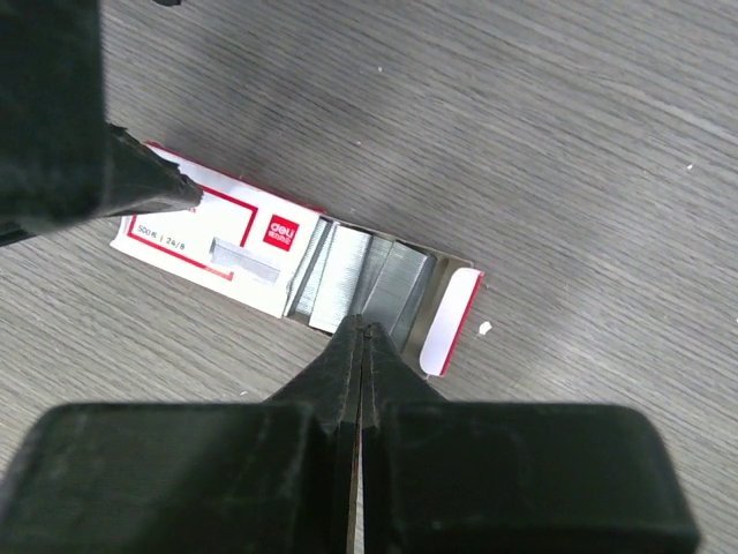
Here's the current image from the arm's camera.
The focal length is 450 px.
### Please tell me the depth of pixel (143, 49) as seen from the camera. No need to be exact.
Approx. 16 centimetres

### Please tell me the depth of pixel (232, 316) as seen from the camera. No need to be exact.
Approx. 17 centimetres

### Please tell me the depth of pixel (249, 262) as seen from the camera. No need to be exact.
Approx. 15 centimetres

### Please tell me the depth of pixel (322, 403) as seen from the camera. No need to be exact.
Approx. 8 centimetres

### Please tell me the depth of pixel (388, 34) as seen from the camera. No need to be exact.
Approx. 15 centimetres

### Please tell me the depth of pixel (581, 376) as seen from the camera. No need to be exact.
Approx. 15 centimetres

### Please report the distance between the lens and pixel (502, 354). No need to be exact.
Approx. 16 centimetres

